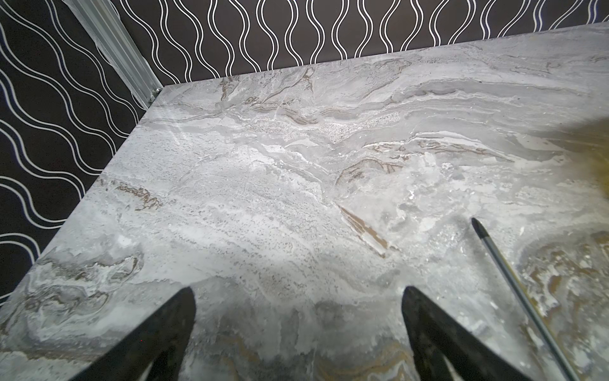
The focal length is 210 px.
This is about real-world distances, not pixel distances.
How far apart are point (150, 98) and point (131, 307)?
0.381 m

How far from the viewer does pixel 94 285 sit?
0.168 metres

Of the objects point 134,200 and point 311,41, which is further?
point 311,41

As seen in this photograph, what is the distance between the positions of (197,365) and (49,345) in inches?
4.37

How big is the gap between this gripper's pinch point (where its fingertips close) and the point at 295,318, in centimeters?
5.3

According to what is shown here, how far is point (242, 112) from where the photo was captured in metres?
0.294

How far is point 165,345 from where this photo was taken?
0.257 feet

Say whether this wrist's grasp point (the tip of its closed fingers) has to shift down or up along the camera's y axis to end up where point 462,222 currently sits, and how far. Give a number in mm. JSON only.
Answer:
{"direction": "up", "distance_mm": 23}

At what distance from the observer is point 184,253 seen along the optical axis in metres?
0.175

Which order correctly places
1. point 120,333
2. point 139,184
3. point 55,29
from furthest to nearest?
point 55,29 → point 139,184 → point 120,333

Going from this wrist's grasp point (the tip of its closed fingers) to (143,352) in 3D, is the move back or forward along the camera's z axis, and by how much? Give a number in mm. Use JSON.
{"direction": "back", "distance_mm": 28}

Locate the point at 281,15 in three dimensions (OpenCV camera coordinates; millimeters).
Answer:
(-32, -256, 349)

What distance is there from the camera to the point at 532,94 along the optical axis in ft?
0.792

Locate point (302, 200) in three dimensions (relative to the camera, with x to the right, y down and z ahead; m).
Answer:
(0.001, 0.015, 0.192)

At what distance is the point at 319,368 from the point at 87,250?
0.215 meters

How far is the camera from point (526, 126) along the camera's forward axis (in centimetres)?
21.3

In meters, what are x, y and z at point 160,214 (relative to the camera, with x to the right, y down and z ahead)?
(-0.133, 0.029, 0.203)

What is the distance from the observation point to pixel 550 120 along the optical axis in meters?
0.213

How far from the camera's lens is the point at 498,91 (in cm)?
25.2

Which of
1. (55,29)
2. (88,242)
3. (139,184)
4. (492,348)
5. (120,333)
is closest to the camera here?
(492,348)

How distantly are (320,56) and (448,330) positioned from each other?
0.415 m

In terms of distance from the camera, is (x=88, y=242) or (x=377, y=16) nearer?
(x=88, y=242)

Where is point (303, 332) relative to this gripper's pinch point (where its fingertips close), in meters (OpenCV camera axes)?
(0.002, 0.036, 0.037)

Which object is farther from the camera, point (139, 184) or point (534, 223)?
point (139, 184)

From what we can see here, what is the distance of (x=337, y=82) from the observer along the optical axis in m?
0.313

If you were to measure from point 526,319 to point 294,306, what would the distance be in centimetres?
13.5

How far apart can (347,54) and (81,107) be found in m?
0.426
